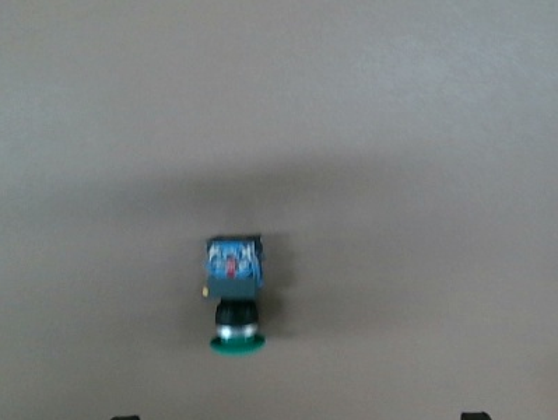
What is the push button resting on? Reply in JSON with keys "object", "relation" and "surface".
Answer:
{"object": "push button", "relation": "on", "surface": "plain grey surface"}
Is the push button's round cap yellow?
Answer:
No, the round cap is green.
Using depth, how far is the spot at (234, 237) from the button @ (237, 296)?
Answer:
4.1 cm
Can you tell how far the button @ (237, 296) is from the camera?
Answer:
35.5 cm
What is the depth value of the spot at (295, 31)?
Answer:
35.1 cm
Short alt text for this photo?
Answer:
Push-button switch lying on a plain surface
